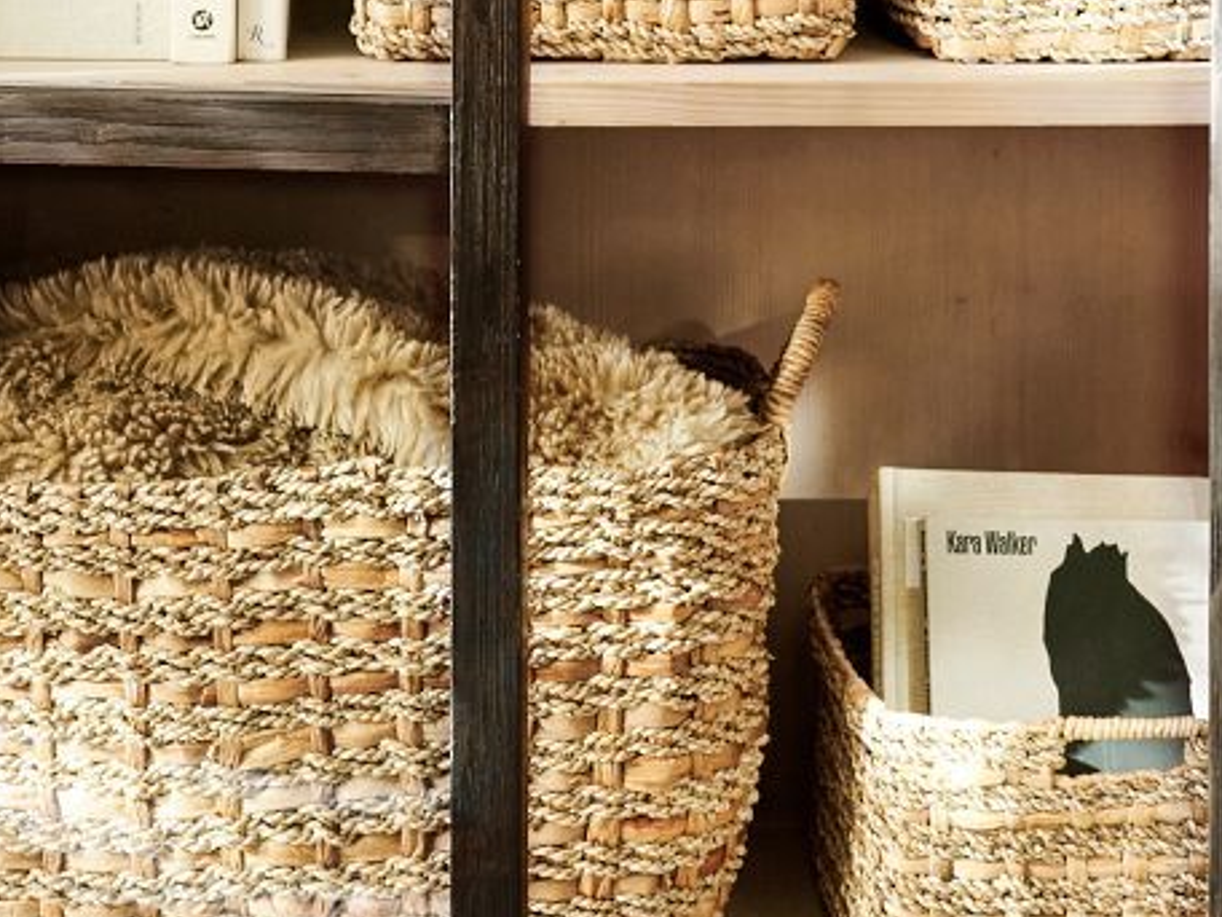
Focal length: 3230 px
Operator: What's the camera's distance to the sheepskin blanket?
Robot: Roughly 1.73 m.
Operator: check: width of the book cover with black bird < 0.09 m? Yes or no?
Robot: No.
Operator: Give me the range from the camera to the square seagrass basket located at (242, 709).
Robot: Roughly 1.69 m.
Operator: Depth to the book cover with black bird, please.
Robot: Roughly 1.79 m.
